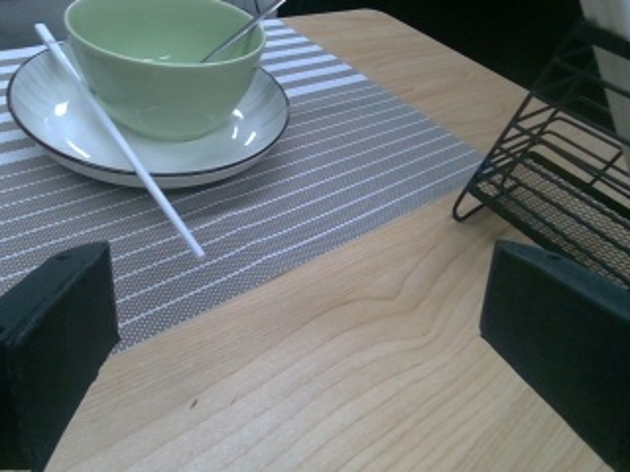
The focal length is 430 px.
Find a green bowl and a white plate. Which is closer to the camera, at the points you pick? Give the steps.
Green bowl: at (142, 42), depth ≈ 30.8 cm
White plate: at (50, 113), depth ≈ 27.9 cm
Comparison: 27.9 < 30.8
Closer to the camera: white plate
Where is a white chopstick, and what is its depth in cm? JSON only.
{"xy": [48, 38], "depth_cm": 29.8}
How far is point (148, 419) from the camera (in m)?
0.172
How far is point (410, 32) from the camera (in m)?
0.521
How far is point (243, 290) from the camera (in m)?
0.222
